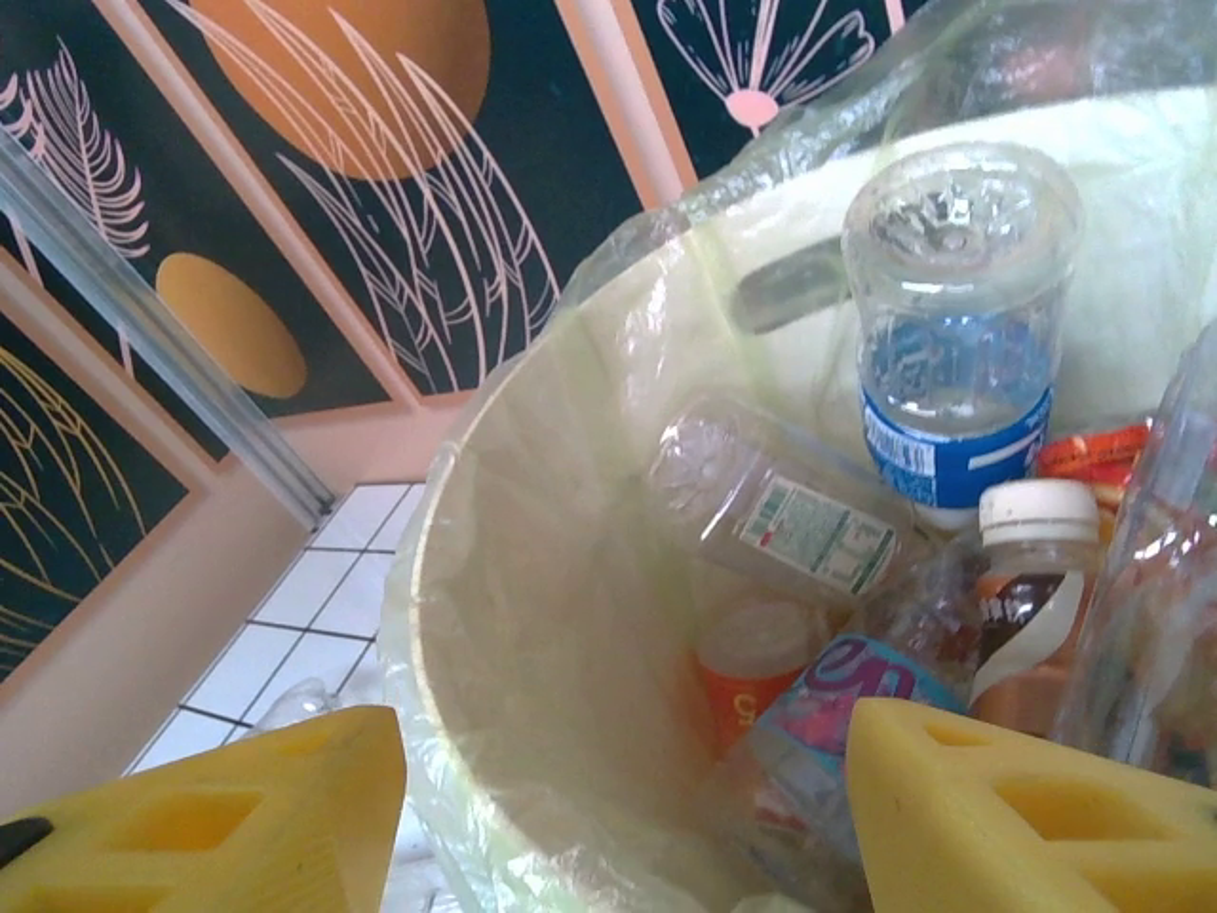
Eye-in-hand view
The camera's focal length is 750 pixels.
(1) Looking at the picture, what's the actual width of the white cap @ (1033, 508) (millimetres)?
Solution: Roughly 18 millimetres.
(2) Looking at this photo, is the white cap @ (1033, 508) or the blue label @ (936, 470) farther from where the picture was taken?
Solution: The blue label, by depth.
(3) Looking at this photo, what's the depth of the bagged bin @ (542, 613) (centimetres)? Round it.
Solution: I'd say 24 centimetres.
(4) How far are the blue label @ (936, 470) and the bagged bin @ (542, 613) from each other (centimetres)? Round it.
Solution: I'd say 15 centimetres.
